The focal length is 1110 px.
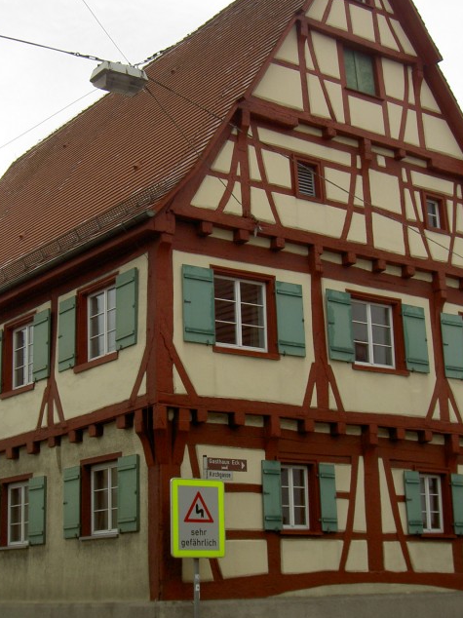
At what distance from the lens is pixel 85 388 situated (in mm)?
17446

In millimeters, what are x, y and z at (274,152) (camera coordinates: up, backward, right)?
(2577, -18311, 705)

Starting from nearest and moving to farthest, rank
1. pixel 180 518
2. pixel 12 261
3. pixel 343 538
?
1. pixel 180 518
2. pixel 343 538
3. pixel 12 261

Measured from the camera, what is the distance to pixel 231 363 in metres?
16.6

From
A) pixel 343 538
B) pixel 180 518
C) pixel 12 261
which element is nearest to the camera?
pixel 180 518

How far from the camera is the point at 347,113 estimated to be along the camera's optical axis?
19.8 metres

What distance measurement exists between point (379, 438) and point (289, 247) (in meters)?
3.55

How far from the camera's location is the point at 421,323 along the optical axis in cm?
1977

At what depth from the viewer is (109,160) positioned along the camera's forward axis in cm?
2117

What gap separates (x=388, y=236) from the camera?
64.8 ft

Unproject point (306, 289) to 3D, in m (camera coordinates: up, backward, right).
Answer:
(0.31, -18.17, 1.23)

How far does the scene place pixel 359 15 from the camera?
20.5 metres

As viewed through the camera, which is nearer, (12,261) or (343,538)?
(343,538)

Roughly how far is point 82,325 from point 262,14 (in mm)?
7095

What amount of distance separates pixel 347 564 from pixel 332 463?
1.61 metres

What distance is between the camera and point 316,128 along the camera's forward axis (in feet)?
62.8

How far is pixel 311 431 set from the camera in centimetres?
1736

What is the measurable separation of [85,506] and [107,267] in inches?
149

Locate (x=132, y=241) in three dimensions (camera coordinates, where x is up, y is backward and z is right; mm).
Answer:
(1011, -16510, -1484)

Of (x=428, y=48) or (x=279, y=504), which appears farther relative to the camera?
(x=428, y=48)

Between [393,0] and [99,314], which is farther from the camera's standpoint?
[393,0]

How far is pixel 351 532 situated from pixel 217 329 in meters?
3.96

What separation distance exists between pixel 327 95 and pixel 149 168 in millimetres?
3474
